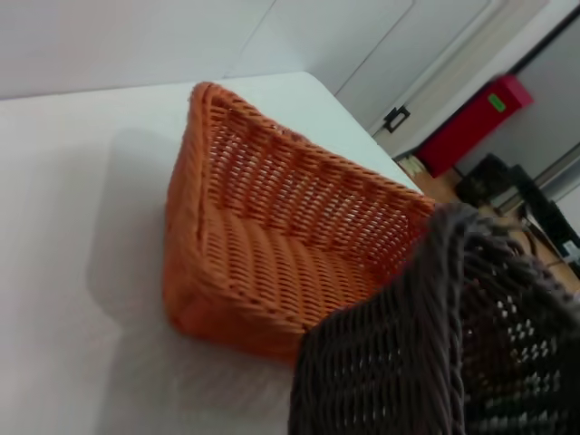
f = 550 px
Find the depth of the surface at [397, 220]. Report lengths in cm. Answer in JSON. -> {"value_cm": 50.8}
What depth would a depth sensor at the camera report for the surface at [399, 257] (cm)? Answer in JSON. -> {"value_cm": 52.4}
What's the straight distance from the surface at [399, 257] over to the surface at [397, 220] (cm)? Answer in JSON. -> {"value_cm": 3.9}
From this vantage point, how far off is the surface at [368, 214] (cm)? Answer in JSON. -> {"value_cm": 50.1}
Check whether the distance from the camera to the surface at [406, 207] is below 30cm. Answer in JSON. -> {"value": false}
